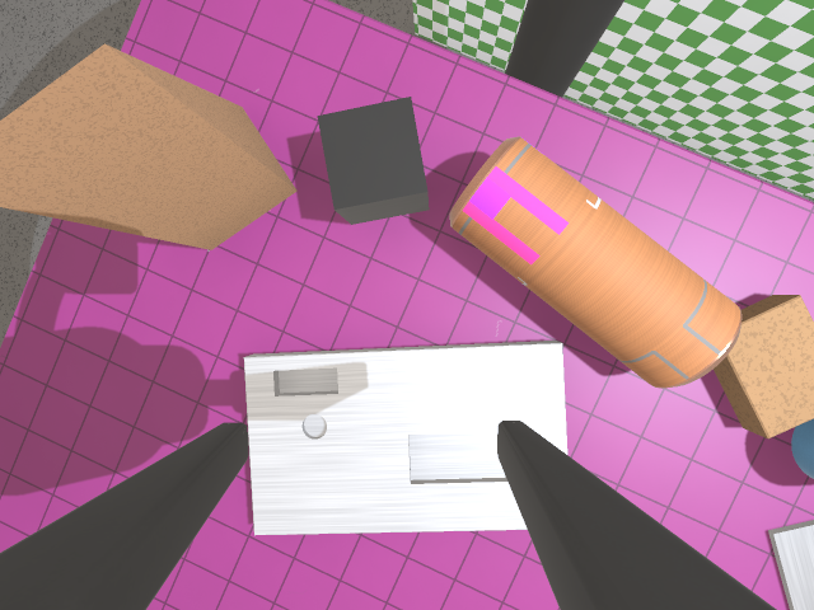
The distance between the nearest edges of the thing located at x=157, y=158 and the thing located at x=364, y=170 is 3 cm.
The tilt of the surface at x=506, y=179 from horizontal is 1 deg.
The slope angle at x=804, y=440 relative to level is 90 deg.
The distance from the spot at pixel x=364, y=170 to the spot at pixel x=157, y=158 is 9 cm.
